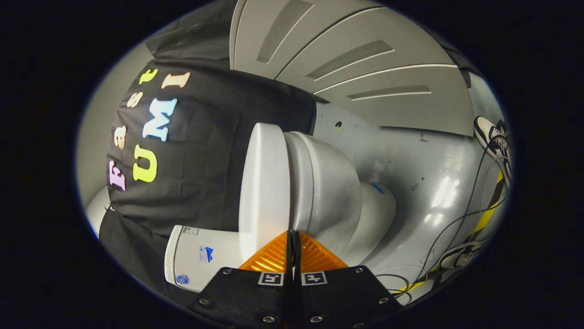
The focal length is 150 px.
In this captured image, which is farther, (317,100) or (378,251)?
(317,100)

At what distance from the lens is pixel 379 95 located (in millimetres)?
234

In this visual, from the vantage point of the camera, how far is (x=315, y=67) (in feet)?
0.679

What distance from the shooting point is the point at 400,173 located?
41.4 cm

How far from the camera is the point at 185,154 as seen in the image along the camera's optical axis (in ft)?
2.704

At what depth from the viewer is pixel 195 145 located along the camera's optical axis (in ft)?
2.740

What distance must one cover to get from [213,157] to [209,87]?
59.1 centimetres

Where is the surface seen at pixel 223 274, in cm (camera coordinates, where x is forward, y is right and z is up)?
(6.1, -4.5, -7.3)

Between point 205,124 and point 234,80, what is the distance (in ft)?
1.350

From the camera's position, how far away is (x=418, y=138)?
35.6 centimetres

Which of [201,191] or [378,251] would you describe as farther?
[201,191]

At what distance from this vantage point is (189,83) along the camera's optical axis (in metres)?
0.705

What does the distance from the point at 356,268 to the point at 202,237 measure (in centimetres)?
52.6

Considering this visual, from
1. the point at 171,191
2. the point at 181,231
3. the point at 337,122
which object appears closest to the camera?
the point at 181,231

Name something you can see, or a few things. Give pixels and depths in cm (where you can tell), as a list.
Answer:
- bowl (328, 192)
- glossy grey floor (429, 183)
- tank (200, 258): 30.8 cm
- black cloth wall (205, 151): 86.4 cm

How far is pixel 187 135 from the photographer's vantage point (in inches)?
31.50

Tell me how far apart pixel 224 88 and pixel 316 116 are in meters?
0.695

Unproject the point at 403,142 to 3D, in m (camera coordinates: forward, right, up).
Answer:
(0.411, 0.368, 0.111)
